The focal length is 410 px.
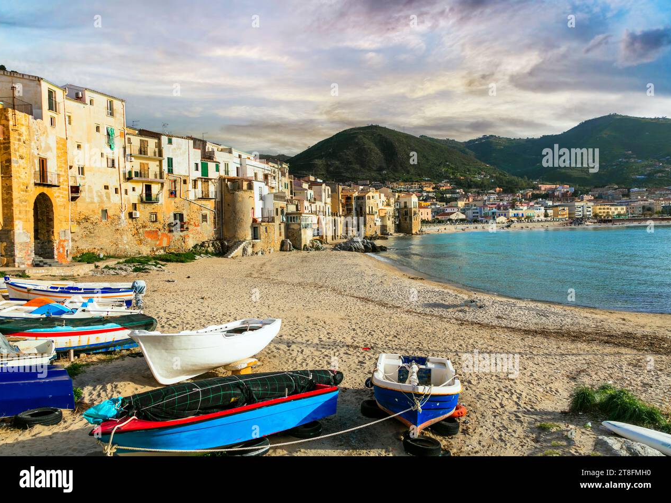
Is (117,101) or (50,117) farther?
(117,101)

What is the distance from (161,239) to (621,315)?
115 feet

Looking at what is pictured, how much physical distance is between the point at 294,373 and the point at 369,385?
197cm

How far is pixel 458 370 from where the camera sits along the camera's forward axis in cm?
1107

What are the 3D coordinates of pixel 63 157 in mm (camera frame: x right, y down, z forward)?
(-18519, -6390, 27804)

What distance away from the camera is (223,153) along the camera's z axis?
48620mm

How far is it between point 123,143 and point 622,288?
133ft

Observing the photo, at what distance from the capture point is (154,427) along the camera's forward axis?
5975mm

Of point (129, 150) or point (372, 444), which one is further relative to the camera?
point (129, 150)

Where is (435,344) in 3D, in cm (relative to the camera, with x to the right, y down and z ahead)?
(339, 315, 1386)

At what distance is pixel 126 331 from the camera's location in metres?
11.8

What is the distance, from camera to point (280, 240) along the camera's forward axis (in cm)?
5250

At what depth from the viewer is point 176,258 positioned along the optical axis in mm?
35336

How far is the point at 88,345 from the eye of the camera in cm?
1121

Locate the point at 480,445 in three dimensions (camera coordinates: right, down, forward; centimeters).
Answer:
(260, 348, 730)

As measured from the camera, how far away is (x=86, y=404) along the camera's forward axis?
832cm

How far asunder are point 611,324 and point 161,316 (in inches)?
755

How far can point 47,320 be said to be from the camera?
11.5 meters

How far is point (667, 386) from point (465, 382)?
5.32 m

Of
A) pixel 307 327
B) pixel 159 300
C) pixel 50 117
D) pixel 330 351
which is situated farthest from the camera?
pixel 50 117

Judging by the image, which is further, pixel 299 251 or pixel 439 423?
pixel 299 251

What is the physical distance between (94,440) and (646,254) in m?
64.4

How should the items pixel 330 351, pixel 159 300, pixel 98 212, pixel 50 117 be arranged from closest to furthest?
pixel 330 351 < pixel 159 300 < pixel 50 117 < pixel 98 212
